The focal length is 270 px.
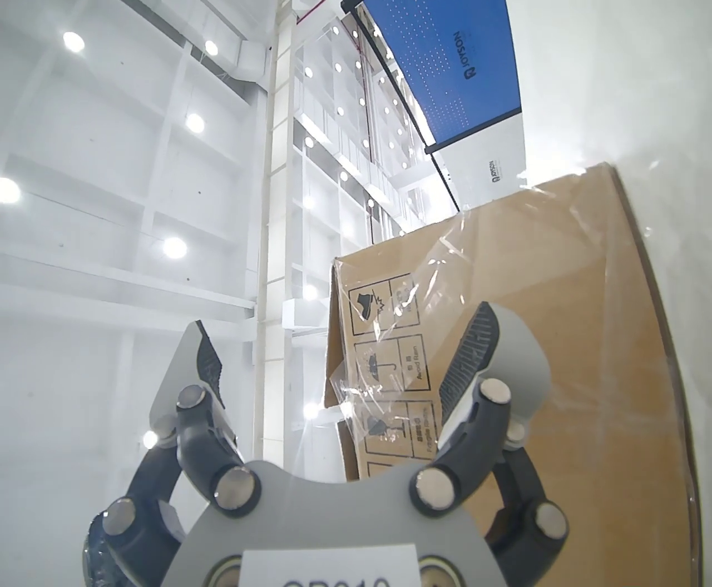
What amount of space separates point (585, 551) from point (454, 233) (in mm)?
153

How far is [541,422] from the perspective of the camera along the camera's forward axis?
11.7 cm

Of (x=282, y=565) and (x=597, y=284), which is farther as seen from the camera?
(x=597, y=284)

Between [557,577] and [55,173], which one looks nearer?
[557,577]

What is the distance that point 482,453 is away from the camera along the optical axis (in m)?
0.063

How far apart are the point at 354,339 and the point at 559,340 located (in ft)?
0.358

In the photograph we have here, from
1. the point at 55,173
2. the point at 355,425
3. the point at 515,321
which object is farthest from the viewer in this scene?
the point at 55,173

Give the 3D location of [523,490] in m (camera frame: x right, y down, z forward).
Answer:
(0.047, 0.053, 0.070)

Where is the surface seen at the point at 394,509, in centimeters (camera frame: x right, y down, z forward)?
(0.9, 4.5, 5.6)

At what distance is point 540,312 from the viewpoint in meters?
0.122

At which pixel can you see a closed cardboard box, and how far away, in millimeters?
[584, 332], 111 millimeters

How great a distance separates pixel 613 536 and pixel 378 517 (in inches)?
4.72

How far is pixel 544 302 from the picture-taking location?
0.121m

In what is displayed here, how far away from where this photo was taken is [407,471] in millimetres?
62

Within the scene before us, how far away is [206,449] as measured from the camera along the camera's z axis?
66mm

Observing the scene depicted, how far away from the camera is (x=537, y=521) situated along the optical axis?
6.2 cm

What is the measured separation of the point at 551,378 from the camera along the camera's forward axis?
0.116 metres

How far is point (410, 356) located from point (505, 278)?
0.214ft
